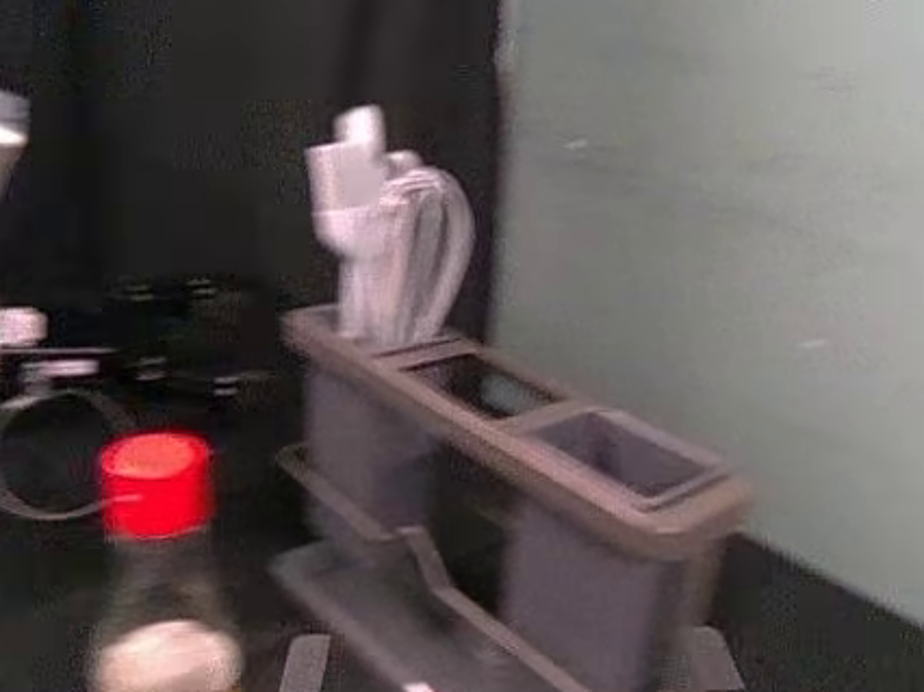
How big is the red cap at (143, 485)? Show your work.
Real size ≈ 3.3 cm
Opposite edges: (103, 485), (211, 485)
Size in the image = 211 - 103 = 108 px
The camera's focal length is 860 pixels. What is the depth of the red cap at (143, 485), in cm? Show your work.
Distance from the camera = focal length × real size / size in the image = 860 × 3.3 / 108 = 26.3 cm
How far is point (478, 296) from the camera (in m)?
1.100
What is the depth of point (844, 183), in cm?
76.7
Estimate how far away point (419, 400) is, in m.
0.354
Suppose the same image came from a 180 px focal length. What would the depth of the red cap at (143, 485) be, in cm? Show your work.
Distance from the camera = focal length × real size / size in the image = 180 × 3.3 / 108 = 5.5 cm
